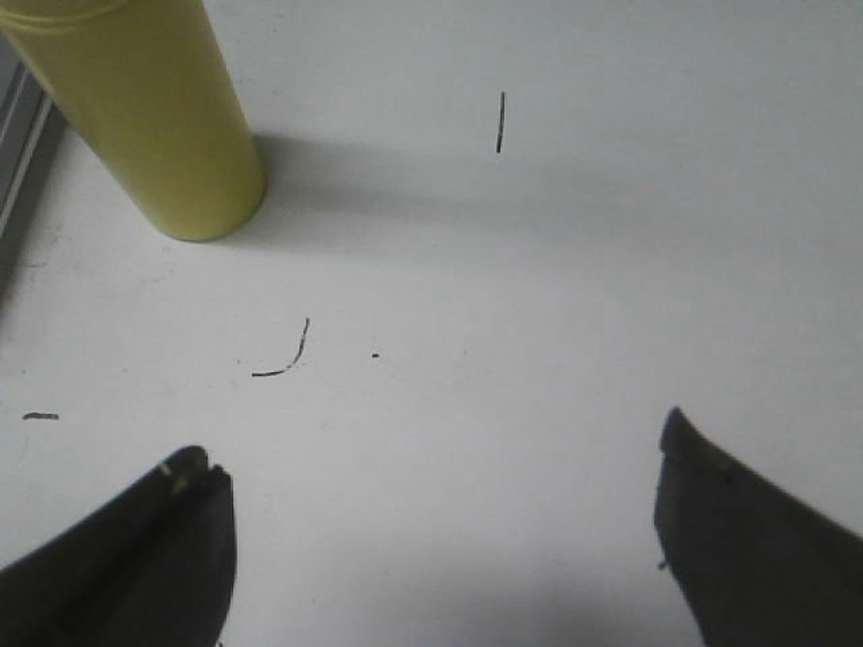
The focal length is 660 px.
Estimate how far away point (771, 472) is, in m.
0.297
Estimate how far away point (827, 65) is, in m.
0.383
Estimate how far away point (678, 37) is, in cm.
38.6
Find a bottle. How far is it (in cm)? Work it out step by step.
Location: (155, 113)
Endpoints: (85, 140), (216, 41)
Size in pixels = √((216 - 85)² + (140 - 41)²) = 164 px
Actual size ≈ 6.3 cm
Depth = focal length × actual size / size in pixels = 660 × 6.3 / 164 = 25.4 cm
